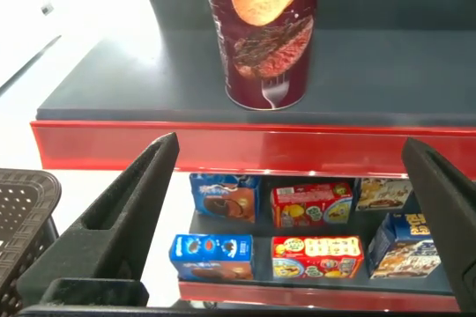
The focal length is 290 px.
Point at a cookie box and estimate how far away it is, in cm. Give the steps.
Location: (308, 256)
Edges: (272, 257), (362, 257)
Apparent size = 362 − 272 = 90 px
True size ≈ 13.3 cm
Distance from the camera = focal length × true size ÷ apparent size = 290 × 13.3 ÷ 90 = 42.9 cm
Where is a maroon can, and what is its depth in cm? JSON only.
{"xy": [264, 26], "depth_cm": 15.3}
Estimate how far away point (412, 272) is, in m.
0.447
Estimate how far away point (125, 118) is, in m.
0.198
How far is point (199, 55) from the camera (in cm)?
24.7
